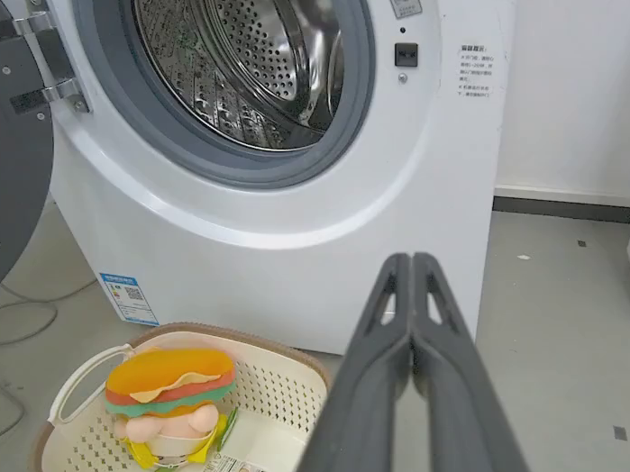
### What distance separates pixel (536, 405) from the camera? Answer in cm.
60.2 cm.

### Are the camera and pixel (112, 68) more than 44 cm apart? Write 1 for yes and 0 for no.
1

### Report the depth value at pixel (469, 87). Answer in cm.
Approximately 39.6 cm.

### Hey, which is nearer the camera, pixel (491, 347) or pixel (296, 373)?
Going with pixel (296, 373).

### Camera distance of pixel (383, 80)? Answer in cm.
Maybe 44.4 cm.

